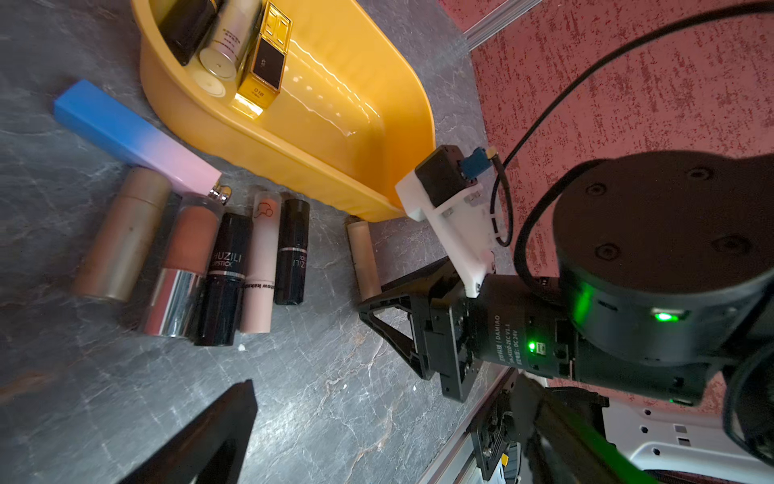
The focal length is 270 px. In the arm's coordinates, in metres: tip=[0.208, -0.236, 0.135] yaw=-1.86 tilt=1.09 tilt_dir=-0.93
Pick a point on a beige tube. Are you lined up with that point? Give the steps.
Beige tube: at (361, 247)
Going straight down, the gripper lands at: (235, 368)
Gap right in the image ≈ 0.094 m
Gap up in the image ≈ 0.093 m
Image right, in the arm's axes = (cos(yaw), sin(yaw)) = (cos(-1.86), sin(-1.86)) = (-0.285, -0.958)
Image up, in the arm's axes = (-sin(yaw), cos(yaw)) = (0.958, -0.285)
Move = gap right × image right + gap up × image up = 0.094 × (-0.285, -0.958) + 0.093 × (0.958, -0.285) = (0.062, -0.117) m
New position = tip + move = (0.208, -0.236) + (0.062, -0.117) = (0.270, -0.353) m
Distance to move = √(0.062² + (-0.117)²) = 0.132 m
Lined up (within 0.02 m)? 0.132 ≥ 0.02, so no
